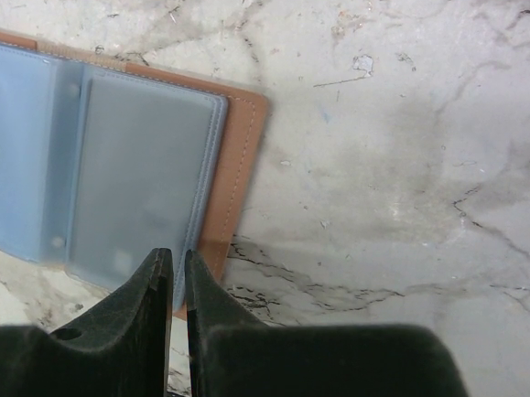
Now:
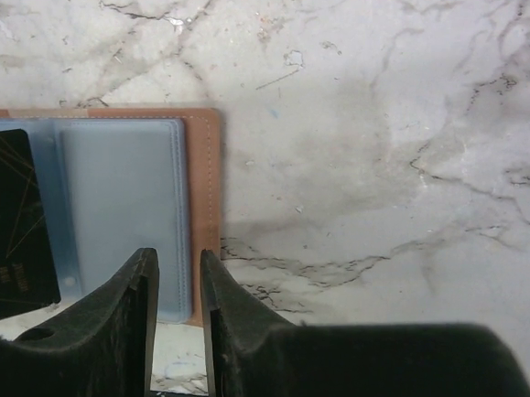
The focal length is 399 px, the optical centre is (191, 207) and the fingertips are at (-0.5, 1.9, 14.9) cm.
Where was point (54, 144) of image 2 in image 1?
[79, 93]
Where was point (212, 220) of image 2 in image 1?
[230, 213]
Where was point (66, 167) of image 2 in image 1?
[86, 121]
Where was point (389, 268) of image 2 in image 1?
[400, 306]
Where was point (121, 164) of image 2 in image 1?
[147, 130]
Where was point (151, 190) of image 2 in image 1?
[173, 166]
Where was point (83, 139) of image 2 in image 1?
[114, 94]
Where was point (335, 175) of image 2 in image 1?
[372, 196]
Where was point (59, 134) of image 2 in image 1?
[87, 83]
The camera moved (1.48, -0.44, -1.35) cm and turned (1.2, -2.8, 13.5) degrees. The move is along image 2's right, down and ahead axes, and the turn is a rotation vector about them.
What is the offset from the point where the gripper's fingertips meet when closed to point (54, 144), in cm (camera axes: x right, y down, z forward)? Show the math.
In image 1: (79, 93)
Lens distortion: small
Without the rotation = (79, 93) rotated by (-1.2, 2.8, -13.5) degrees = (78, 130)
Parallax in x = 78 - 54 = 24 px
Pixels from centre = 78 - 191 = -113 px
Depth = (focal length · move right - pixels from centre · move ahead) / parallax = (399 · 1.48 - (-113) · (-1.35)) / 24 = (590.52 - 152.55) / 24 = 437.97 / 24 = 18.2 cm
Right of the camera = (x - centre x) · depth / focal length = (54 - 191) · 18.2 / 399 = -6.2 cm
Down from the camera = (y - centre y) · depth / focal length = (144 - 207) · 18.2 / 399 = -2.9 cm
From the fingertips = (right, down, depth) - fingertips = (-6.2, -2.9, 18.2) - (-0.5, 1.9, 14.9) = (-5.7, -4.8, 3.3) cm
Between the fingers? no
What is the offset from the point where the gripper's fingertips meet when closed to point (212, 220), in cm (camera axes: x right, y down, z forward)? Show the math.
In image 1: (230, 213)
Lens distortion: small
Without the rotation = (230, 213) rotated by (-1.2, 2.8, -13.5) degrees = (251, 210)
Parallax in x = 251 - 212 = 39 px
Pixels from centre = 251 - 191 = 60 px
Depth = (focal length · move right - pixels from centre · move ahead) / parallax = (399 · 1.48 - 60 · (-1.35)) / 39 = (590.52 - (-81)) / 39 = 671.52 / 39 = 17.2 cm
Right of the camera = (x - centre x) · depth / focal length = (212 - 191) · 17.2 / 399 = 0.9 cm
Down from the camera = (y - centre y) · depth / focal length = (220 - 207) · 17.2 / 399 = 0.6 cm
From the fingertips = (right, down, depth) - fingertips = (0.9, 0.6, 17.2) - (-0.5, 1.9, 14.9) = (1.4, -1.3, 2.3) cm
Between the fingers? no
